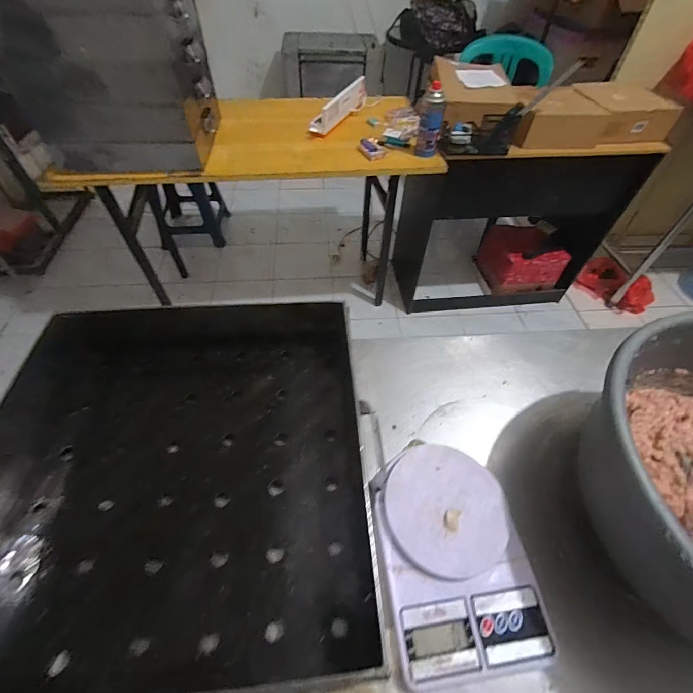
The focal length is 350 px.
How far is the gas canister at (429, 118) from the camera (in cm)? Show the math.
Endpoints: (436, 80), (426, 157)
Real span ≈ 23.7 cm
Span in pixels = √((436 − 426)² + (157 − 80)²) = 78 px
Depth = focal length × real span ÷ span in pixels = 350 × 23.7 ÷ 78 = 106.3 cm
